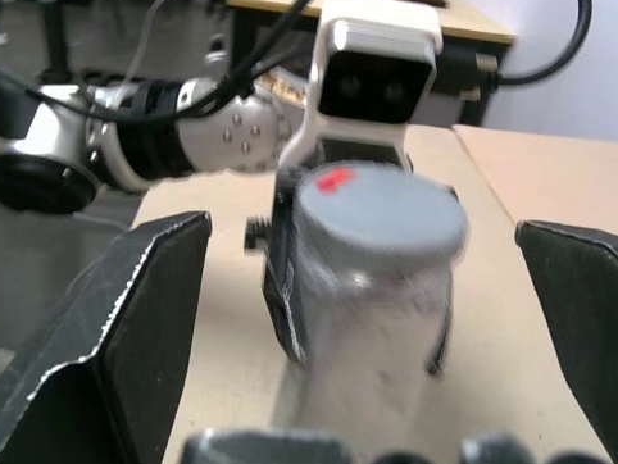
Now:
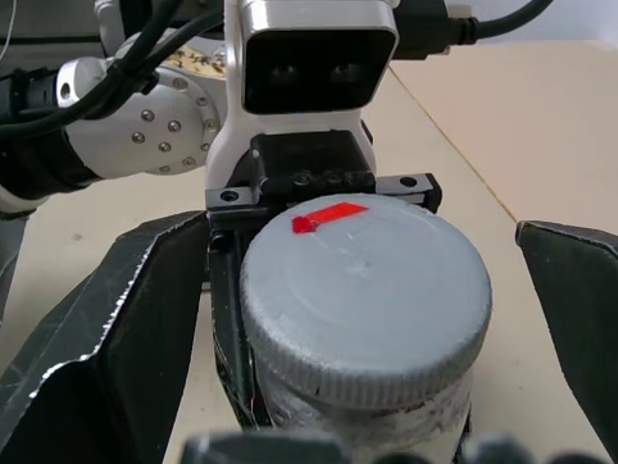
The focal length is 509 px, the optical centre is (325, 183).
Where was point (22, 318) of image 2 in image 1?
hidden
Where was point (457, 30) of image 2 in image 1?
[483, 78]
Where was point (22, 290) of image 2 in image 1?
hidden
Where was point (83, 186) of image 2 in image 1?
[185, 175]
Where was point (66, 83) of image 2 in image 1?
[185, 93]
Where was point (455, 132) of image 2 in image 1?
[510, 207]
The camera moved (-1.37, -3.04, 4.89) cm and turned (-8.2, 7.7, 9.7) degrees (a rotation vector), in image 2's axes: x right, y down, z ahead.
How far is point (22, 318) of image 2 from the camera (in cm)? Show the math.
In image 1: hidden, so can't triangulate
Depth ≈ 31.1 cm
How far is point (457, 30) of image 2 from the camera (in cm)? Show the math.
In image 1: (483, 78)
Lens distortion: small
Without the rotation = (483, 78) rotated by (8.2, -7.7, -9.7) degrees = (390, -16)
Parallax in x = 390 - 457 = -67 px
Pixels from centre = 390 - 325 = 65 px
Depth = (focal length * move right - pixels from centre * move ahead) / parallax = (509 * (-1.37) - 65 * 4.89) / (-67) = (-697.33 - 317.85) / (-67) = -1015.18 / (-67) = 15.2 cm
